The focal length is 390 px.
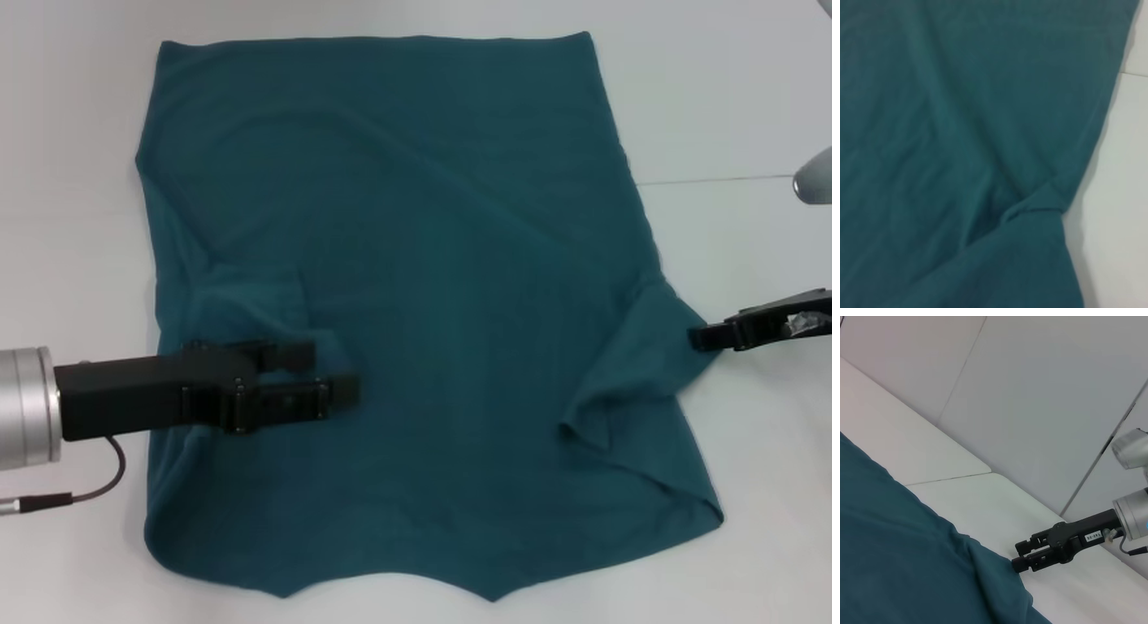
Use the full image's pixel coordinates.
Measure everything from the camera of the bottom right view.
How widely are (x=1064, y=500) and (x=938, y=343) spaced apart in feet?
1.595

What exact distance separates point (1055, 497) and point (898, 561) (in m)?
0.471

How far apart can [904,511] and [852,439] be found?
0.694ft

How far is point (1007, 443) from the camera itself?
2.934 feet

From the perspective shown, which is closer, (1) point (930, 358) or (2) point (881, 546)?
(2) point (881, 546)

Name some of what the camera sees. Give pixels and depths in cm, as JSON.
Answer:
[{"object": "shirt", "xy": [867, 547], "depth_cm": 44.5}]

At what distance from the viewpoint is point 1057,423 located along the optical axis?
0.830m

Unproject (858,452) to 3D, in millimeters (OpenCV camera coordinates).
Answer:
(-217, -28, 636)

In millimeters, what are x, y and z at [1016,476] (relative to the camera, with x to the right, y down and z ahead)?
(51, 15, 891)

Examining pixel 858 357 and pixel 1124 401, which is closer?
pixel 1124 401

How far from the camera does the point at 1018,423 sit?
2.872 feet

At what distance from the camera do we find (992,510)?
69.9cm

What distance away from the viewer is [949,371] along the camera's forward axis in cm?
95.4

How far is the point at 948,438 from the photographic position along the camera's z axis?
951mm

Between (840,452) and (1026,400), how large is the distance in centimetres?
41.5

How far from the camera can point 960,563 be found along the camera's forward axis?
0.498m

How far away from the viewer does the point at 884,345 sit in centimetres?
103.7

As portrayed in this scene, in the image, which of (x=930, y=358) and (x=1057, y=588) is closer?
(x=1057, y=588)
